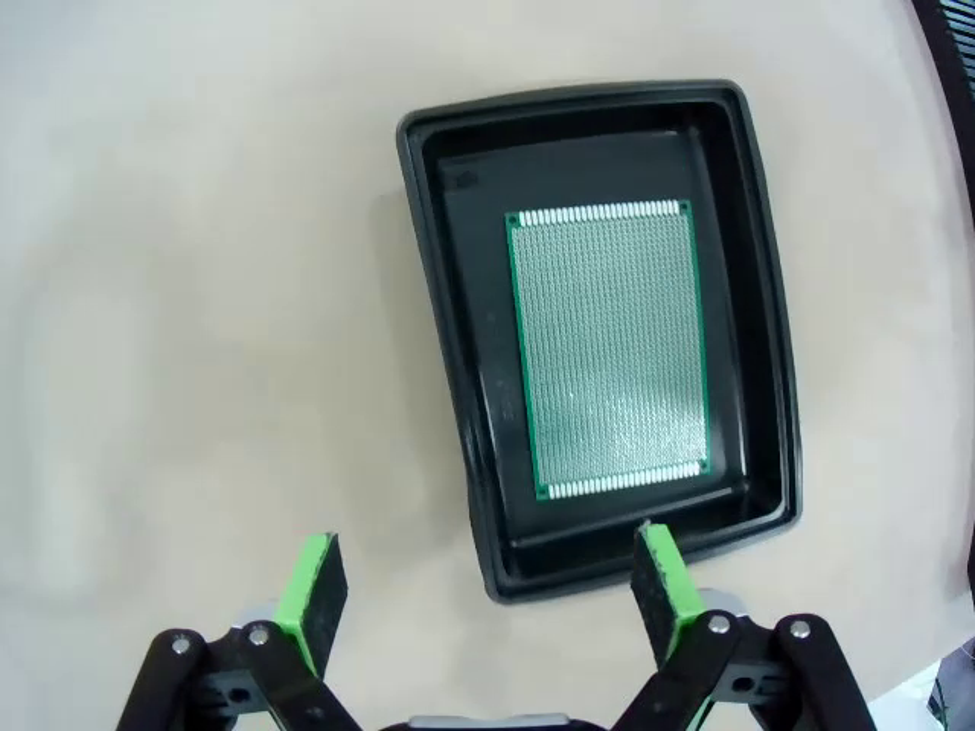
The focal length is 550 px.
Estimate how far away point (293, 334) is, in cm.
21.8
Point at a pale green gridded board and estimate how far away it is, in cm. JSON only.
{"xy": [604, 274], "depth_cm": 21.8}
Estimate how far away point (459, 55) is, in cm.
20.4
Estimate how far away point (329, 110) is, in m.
0.20
